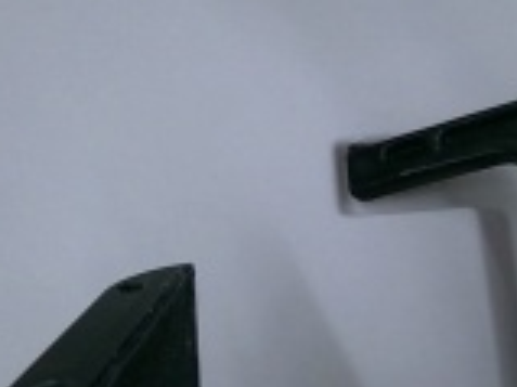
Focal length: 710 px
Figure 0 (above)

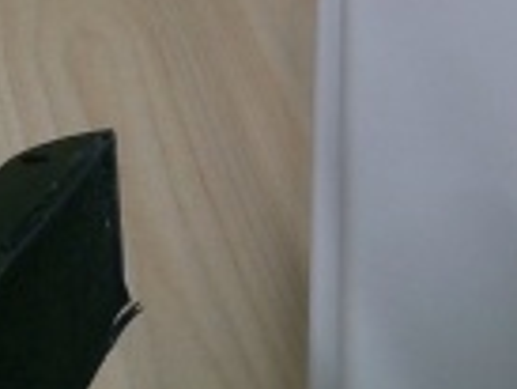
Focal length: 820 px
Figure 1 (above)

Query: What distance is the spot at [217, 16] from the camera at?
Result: 18.4 cm
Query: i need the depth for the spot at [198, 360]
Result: 15.6 cm
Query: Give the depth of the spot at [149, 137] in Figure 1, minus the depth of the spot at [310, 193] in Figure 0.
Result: 3.1 cm
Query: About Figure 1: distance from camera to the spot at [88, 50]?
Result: 18.2 cm
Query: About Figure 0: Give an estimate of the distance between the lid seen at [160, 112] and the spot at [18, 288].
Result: 4.5 cm
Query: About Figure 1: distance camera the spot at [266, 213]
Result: 16.6 cm
